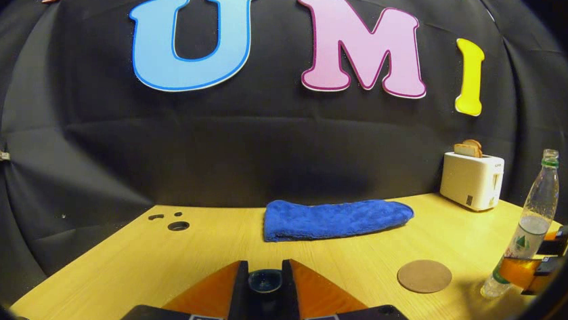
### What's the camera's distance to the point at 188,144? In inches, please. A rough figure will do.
18 inches.

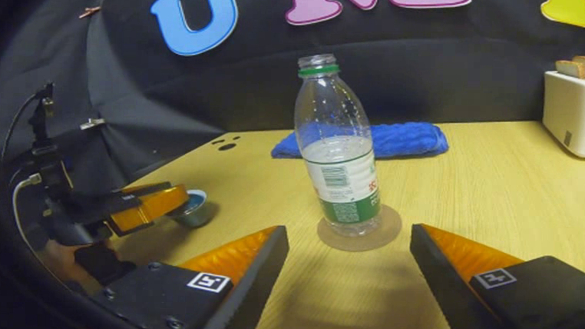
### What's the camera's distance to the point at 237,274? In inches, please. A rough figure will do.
4 inches.

